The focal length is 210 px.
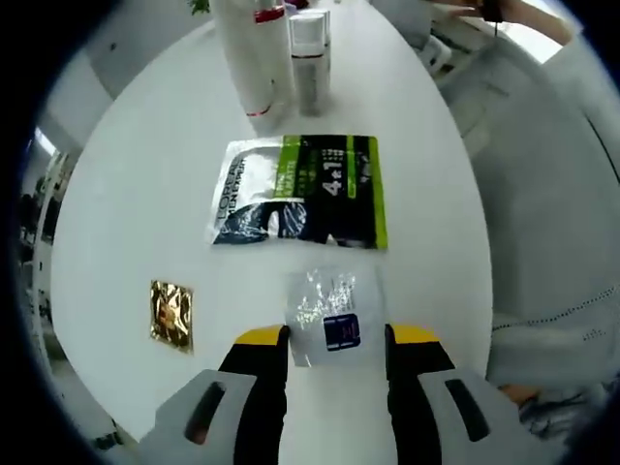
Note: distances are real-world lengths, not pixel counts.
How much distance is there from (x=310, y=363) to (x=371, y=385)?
0.203 feet

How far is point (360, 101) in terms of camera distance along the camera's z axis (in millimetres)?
212

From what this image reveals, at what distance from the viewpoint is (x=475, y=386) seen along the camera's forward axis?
0.046m

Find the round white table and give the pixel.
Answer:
[136,184]

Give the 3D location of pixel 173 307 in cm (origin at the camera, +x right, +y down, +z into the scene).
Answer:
(-15.0, 6.6, 14.7)

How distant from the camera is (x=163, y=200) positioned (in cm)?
17.7

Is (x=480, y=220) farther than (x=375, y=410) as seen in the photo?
Yes

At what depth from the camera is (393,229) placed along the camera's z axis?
6.63 inches

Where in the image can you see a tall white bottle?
(247,48)

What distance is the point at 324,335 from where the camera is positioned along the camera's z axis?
0.118 metres

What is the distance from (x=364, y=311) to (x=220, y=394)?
97mm

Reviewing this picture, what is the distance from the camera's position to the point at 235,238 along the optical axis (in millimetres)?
162

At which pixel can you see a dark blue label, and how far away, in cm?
(342, 333), 11.8 cm

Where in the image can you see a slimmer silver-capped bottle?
[310,58]

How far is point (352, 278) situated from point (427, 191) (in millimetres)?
117

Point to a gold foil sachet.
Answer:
[171, 313]

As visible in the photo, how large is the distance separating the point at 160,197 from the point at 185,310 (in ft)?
0.451

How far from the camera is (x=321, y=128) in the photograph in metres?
0.198

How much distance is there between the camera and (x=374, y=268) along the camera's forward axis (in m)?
0.160

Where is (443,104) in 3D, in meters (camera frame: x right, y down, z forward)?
(0.167, -0.198, 0.218)

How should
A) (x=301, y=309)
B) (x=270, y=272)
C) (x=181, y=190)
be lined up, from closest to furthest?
(x=301, y=309)
(x=270, y=272)
(x=181, y=190)

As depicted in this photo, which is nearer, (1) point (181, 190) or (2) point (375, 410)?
(2) point (375, 410)
